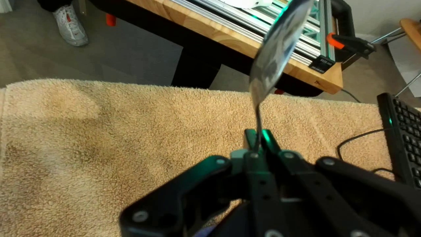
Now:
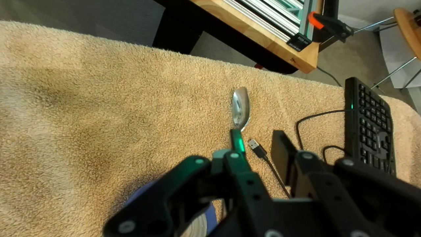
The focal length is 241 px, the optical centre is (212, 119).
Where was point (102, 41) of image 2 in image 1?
[133, 88]
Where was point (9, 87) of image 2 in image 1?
[48, 144]
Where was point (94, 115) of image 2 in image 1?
[132, 164]
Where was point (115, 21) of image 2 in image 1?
[130, 65]
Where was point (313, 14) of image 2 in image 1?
[332, 35]
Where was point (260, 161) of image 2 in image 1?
hidden
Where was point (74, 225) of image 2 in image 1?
out of view
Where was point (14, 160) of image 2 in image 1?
[57, 221]
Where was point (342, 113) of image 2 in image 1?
[382, 131]
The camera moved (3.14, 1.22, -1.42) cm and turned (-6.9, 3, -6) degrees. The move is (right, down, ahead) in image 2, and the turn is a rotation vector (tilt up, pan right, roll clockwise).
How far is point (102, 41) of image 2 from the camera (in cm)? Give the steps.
Same point in image 1: (133, 88)
Lens distortion: small
Without the rotation = (133, 88) rotated by (6.9, -3, 6) degrees = (122, 48)
Disparity in x = 122 - 102 = 20 px
Pixels from centre = 122 - 212 = -90 px
Depth = (focal length · move right - pixels from centre · move ahead) / disparity = (241 · 3.14 - (-90) · (-1.42)) / 20 = (756.74 - 127.8) / 20 = 628.94 / 20 = 31.4 cm
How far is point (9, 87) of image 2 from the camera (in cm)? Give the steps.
Same point in image 1: (48, 144)
Lens distortion: small
Without the rotation = (48, 144) rotated by (6.9, -3, 6) degrees = (29, 97)
Disparity in x = 29 - 9 = 20 px
Pixels from centre = 29 - 212 = -183 px
Depth = (focal length · move right - pixels from centre · move ahead) / disparity = (241 · 3.14 - (-183) · (-1.42)) / 20 = (756.74 - 259.86) / 20 = 496.88 / 20 = 24.8 cm
